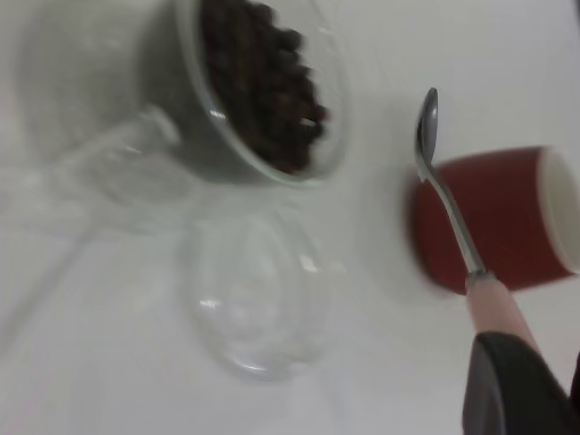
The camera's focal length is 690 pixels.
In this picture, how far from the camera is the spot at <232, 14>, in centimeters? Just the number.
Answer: 24.8
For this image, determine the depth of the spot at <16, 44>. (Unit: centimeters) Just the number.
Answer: 26.0
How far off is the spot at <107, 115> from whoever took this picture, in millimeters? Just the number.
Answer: 279
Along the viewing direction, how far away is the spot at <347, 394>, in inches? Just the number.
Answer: 14.7
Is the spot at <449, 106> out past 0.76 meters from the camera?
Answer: no
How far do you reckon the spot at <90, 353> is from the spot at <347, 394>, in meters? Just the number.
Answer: 0.162
